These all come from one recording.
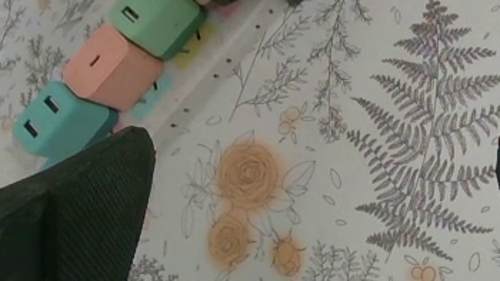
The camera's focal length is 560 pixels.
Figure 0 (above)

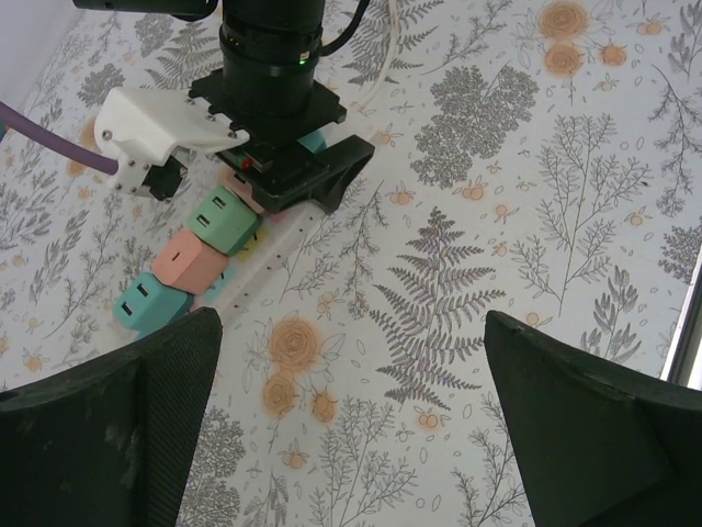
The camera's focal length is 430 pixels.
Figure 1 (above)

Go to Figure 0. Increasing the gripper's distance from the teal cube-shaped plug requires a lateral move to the right.
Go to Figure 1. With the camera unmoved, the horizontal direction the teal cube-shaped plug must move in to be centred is right.
